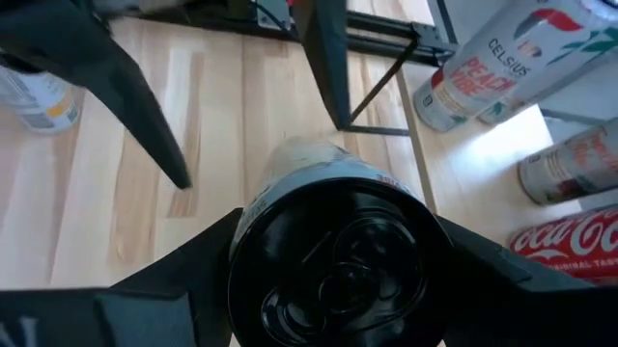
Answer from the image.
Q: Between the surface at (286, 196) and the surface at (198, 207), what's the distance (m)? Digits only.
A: 0.313
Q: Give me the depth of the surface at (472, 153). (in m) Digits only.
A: 0.322
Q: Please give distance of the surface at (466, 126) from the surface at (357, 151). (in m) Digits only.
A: 0.159
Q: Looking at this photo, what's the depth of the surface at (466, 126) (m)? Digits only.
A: 0.334
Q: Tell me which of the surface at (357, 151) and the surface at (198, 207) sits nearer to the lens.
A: surface at (198, 207)
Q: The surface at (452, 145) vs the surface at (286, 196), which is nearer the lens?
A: surface at (286, 196)
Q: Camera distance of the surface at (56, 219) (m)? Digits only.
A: 0.313
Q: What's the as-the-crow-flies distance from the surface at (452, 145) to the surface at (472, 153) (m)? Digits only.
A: 0.024
